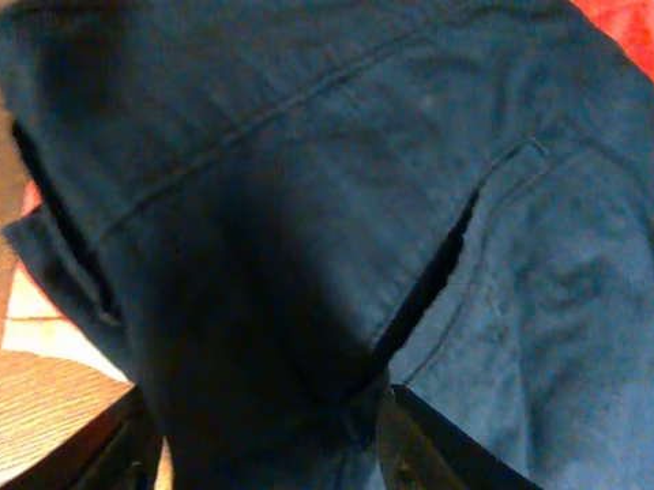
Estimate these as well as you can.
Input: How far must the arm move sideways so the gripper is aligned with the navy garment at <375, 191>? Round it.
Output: 5 centimetres right
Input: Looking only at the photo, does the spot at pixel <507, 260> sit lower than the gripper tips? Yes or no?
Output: no
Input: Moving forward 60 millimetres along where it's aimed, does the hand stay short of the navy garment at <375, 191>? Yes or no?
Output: yes
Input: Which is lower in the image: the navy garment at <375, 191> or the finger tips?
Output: the finger tips
